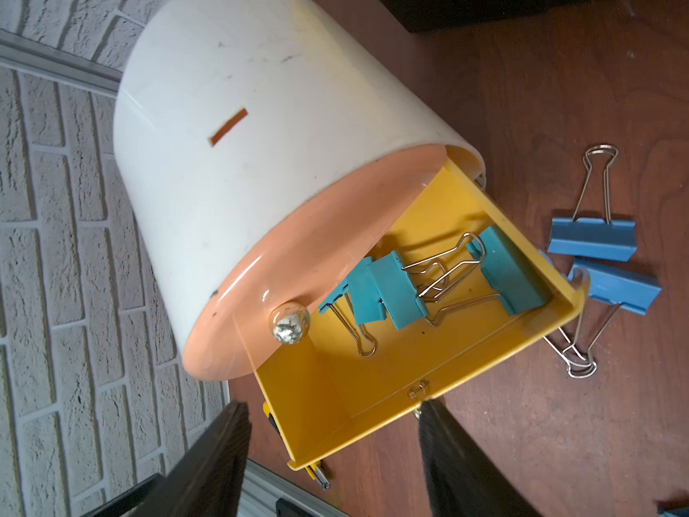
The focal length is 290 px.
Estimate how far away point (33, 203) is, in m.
0.464
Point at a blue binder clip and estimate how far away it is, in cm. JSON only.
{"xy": [594, 238], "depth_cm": 23.0}
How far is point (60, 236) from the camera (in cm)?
48.2
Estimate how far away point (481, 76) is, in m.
0.283
